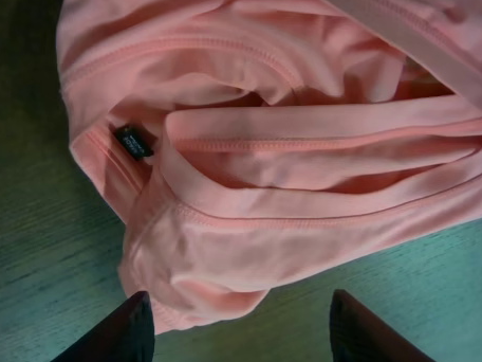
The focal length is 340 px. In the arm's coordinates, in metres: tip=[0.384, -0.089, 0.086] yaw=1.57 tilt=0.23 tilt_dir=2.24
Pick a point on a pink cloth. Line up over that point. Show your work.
Pink cloth: at (362, 119)
Going straight down, the gripper lands at: (216, 216)
Gap right in the picture ≈ 0.073 m
Gap up in the picture ≈ 0.042 m
Picture right, in the arm's axes = (cos(yaw), sin(yaw)) = (cos(1.57), sin(1.57)) = (0.001, 1.000)
Picture up, in the arm's axes = (-sin(yaw), cos(yaw)) = (-1.000, 0.001)
Move = gap right * picture right + gap up * picture up = 0.073 * (0.001, 1.000) + 0.042 * (-1.000, 0.001) = (-0.042, 0.073) m
Goal = tip + move = (0.384, -0.089) + (-0.042, 0.073) = (0.342, -0.016) m
Length of the move = sqrt((-0.042)^2 + 0.073^2) = 0.084 m
Lined up before moving (within 0.02 m)? 0.084 >= 0.02, so no
